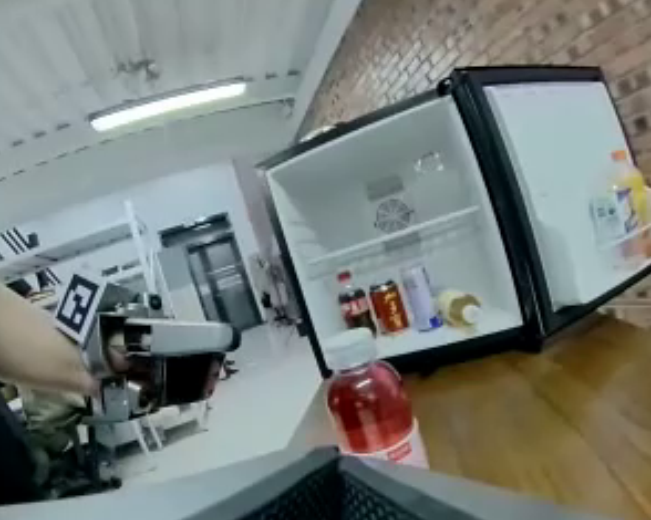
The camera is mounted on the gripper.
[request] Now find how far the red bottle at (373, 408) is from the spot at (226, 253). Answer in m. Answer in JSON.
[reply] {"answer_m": 5.15}
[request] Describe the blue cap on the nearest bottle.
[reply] The cap on the nearest bottle is white, not blue.
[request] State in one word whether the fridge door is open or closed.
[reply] Open
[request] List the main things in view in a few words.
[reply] Mini fridge, bottles, cans, wooden surface, handheld device, ceiling light, brick wall
